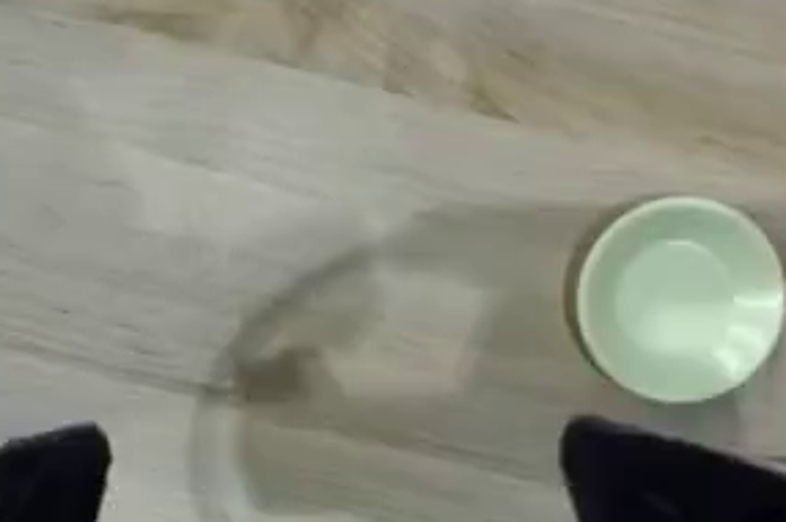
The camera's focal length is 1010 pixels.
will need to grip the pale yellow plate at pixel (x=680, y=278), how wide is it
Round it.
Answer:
Looks like 0.08 meters.
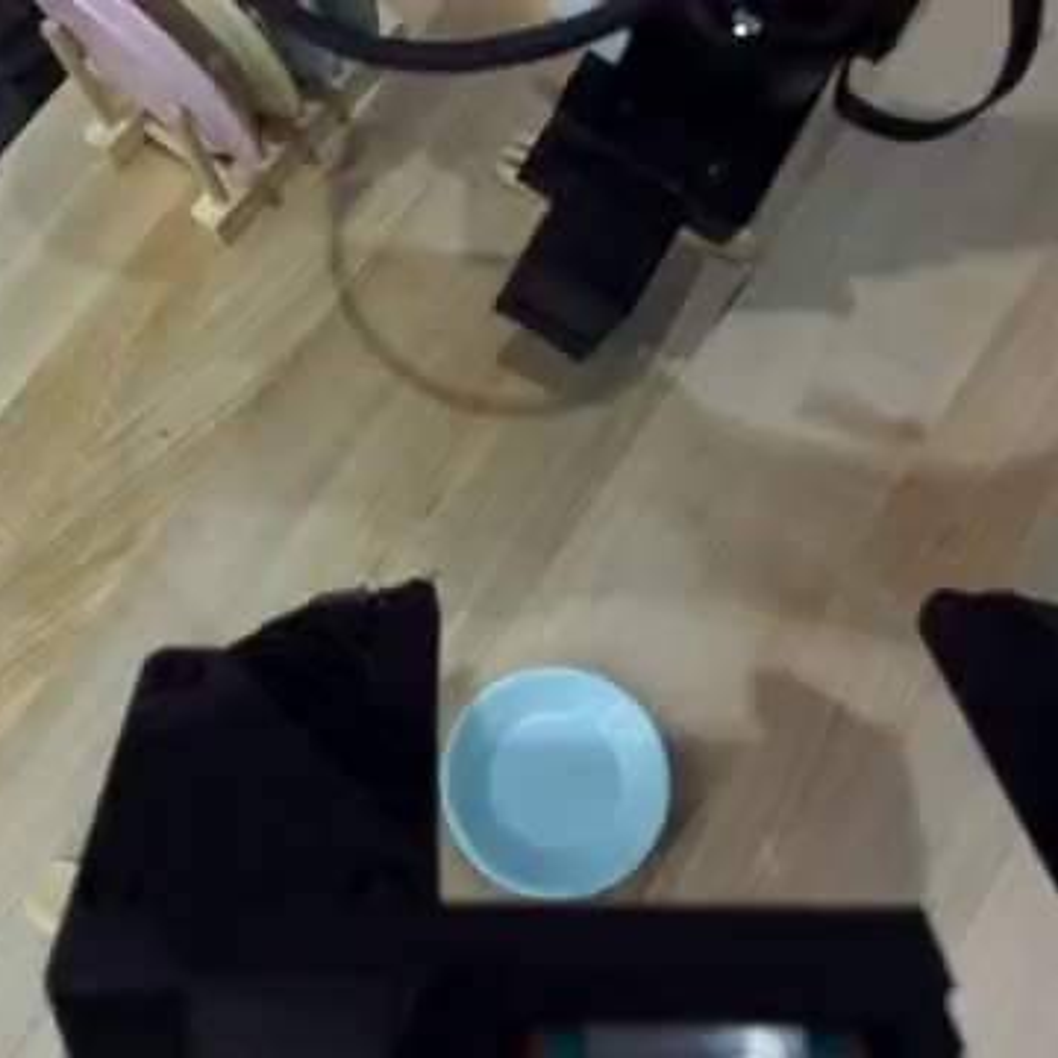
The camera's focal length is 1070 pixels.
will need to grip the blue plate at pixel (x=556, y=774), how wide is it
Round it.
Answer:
Looks like 0.08 meters.
